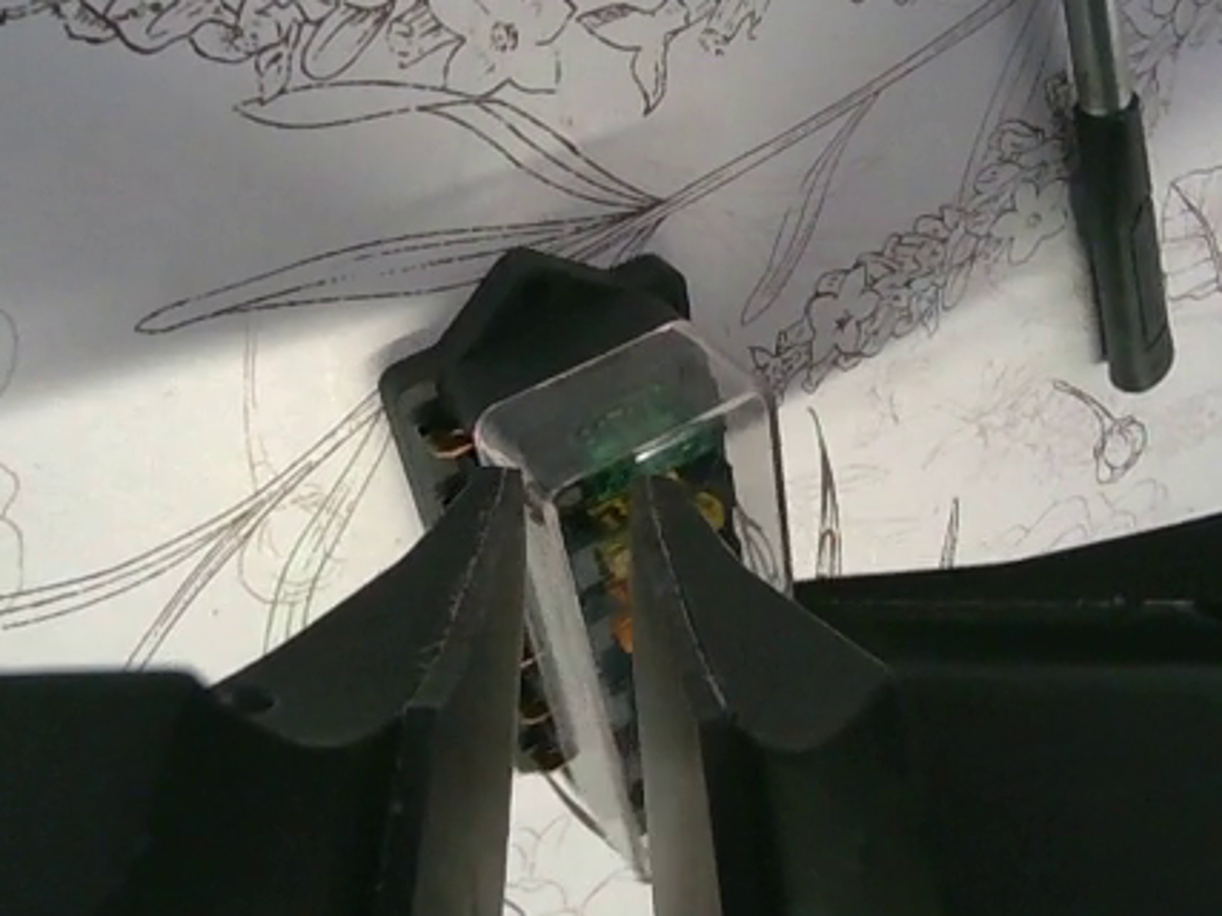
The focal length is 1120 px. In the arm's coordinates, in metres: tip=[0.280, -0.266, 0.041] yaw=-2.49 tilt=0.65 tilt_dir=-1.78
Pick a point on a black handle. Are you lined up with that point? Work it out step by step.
Black handle: at (1111, 181)
Spot straight below the gripper: (505, 456)
Error right in the image ≈ 0.144 m
Error up in the image ≈ 0.014 m
Image right, in the arm's axes = (cos(yaw), sin(yaw)) = (cos(-2.49), sin(-2.49)) = (-0.795, -0.606)
Image up, in the arm's axes = (-sin(yaw), cos(yaw)) = (0.606, -0.795)
Move = error right × image right + error up × image up = 0.144 × (-0.795, -0.606) + 0.014 × (0.606, -0.795) = (-0.106, -0.098) m
Goal = tip + move = (0.280, -0.266) + (-0.106, -0.098) = (0.174, -0.364) m
Length of the move = √((-0.106)² + (-0.098)²) = 0.144 m
Lined up (within 0.02 m)? 0.144 ≥ 0.02, so no
